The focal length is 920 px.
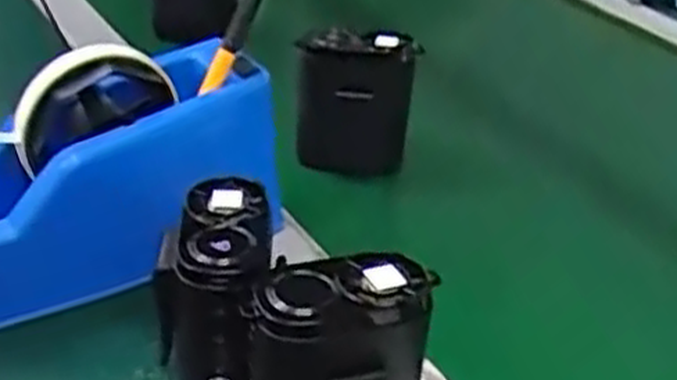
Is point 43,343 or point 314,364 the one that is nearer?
point 314,364

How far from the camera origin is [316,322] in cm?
32.8

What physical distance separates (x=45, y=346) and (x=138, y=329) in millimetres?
45

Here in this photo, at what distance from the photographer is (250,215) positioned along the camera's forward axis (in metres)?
0.377

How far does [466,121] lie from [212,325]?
346 mm

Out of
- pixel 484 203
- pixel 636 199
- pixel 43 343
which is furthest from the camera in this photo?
pixel 636 199

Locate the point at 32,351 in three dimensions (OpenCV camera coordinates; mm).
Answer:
(-142, 75, 417)

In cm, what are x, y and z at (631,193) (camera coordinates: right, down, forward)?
(25.8, 0.4, 83.5)

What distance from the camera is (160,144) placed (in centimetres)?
44.2

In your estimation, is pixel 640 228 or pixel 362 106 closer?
pixel 362 106

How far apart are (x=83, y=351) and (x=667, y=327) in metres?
0.629

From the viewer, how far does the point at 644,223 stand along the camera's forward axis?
85.0 cm

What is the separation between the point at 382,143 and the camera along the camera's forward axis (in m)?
0.604

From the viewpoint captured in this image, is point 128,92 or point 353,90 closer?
point 128,92

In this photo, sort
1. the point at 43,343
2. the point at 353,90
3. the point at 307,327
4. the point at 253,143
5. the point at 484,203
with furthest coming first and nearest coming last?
the point at 484,203 → the point at 353,90 → the point at 253,143 → the point at 43,343 → the point at 307,327

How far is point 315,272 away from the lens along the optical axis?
346 millimetres

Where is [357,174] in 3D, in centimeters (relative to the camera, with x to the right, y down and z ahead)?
(1.2, -1.1, 61.8)

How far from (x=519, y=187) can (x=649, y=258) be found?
202 mm

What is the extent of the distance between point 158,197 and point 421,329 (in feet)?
0.592

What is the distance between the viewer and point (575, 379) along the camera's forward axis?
0.850m

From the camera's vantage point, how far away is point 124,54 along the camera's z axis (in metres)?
0.431

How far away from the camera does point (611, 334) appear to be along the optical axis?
85.5 centimetres

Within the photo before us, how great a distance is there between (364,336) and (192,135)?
0.178 metres
